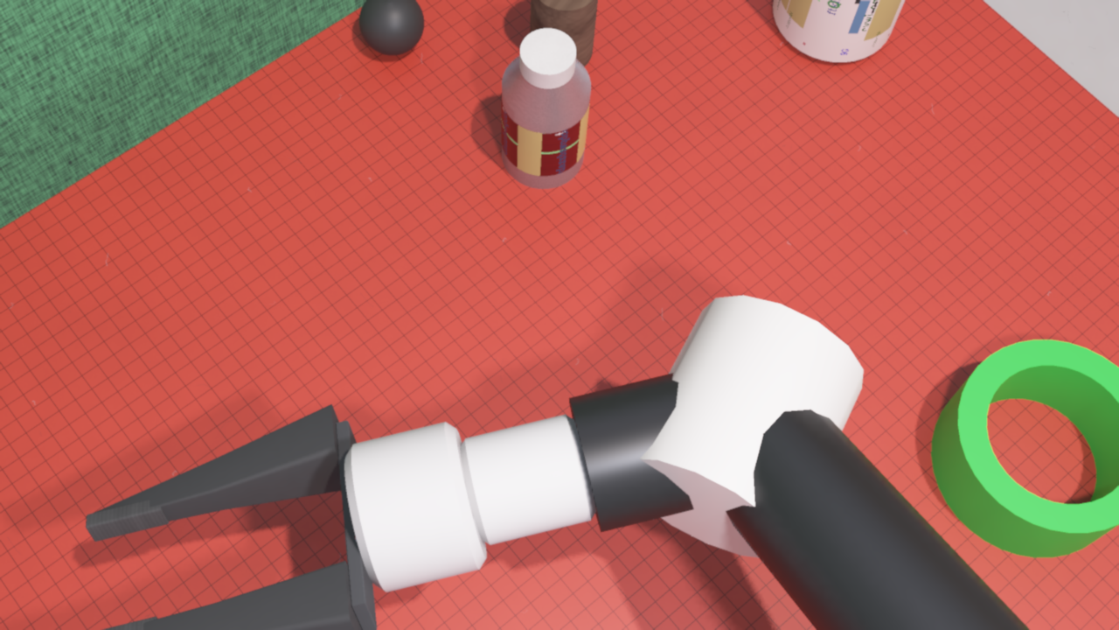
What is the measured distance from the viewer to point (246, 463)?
59.3 cm

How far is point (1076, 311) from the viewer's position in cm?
77.4

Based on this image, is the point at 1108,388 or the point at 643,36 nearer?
the point at 1108,388

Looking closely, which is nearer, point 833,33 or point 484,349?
point 484,349

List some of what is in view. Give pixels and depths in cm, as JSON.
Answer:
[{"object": "bottle", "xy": [545, 111], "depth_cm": 72.7}]

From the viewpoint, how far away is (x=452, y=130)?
0.810 metres

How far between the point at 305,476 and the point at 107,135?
2.360 feet

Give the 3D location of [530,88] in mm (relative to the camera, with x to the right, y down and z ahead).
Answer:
(-16, -122, 722)

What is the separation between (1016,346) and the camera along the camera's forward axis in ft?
2.330

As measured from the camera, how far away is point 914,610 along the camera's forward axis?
472 mm

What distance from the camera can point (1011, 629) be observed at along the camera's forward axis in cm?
46.6

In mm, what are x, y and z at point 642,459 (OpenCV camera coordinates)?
(34, 59, 547)

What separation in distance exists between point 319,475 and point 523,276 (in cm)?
21.7

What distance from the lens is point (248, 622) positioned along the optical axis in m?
0.532

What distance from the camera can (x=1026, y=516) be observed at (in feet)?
2.200

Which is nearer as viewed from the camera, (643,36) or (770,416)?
(770,416)

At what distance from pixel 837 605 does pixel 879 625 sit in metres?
0.020

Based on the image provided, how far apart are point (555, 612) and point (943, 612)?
0.263 meters
